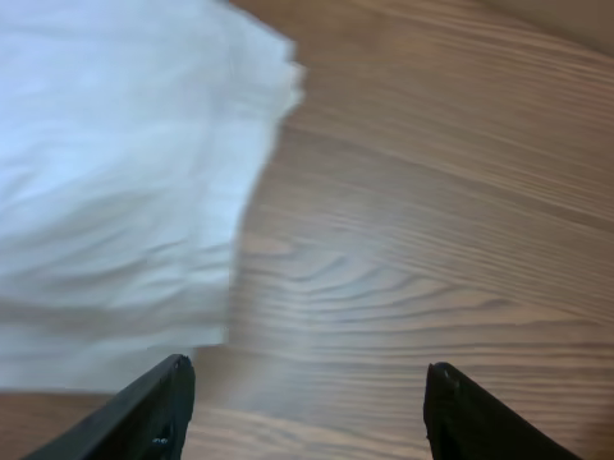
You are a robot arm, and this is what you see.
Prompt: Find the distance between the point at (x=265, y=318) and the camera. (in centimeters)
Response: The point at (x=265, y=318) sits about 29.6 centimeters away.

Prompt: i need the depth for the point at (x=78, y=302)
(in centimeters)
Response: Depth: 22.6 centimeters.

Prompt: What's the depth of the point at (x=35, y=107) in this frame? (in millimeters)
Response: The camera is 236 millimeters from the point at (x=35, y=107).

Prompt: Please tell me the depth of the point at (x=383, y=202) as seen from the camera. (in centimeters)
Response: 32.6 centimeters, roughly.

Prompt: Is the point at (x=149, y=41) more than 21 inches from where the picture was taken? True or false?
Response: False

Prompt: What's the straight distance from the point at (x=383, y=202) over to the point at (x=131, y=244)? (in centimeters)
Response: Roughly 18.5 centimeters in a straight line.

